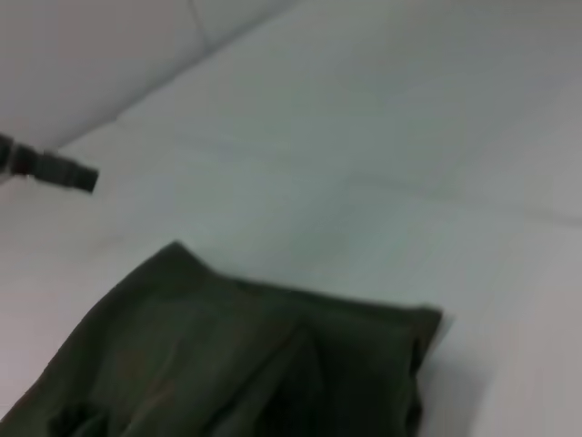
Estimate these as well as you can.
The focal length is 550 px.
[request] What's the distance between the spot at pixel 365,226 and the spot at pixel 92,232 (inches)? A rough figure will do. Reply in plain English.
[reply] Looks like 12 inches.
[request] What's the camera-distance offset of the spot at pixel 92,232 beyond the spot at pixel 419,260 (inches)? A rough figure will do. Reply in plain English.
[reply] Approximately 7 inches.
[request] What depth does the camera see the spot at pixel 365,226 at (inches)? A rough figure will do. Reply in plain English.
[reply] Somewhere near 18 inches.
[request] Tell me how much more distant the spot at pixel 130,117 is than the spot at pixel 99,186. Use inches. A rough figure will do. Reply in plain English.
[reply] It's 7 inches farther away.
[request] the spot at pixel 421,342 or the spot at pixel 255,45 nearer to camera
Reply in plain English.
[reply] That would be the spot at pixel 421,342.
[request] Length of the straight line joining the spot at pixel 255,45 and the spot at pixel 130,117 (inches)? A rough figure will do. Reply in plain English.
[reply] Roughly 10 inches in a straight line.
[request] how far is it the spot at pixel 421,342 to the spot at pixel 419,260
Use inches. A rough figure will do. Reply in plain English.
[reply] It comes to 3 inches.
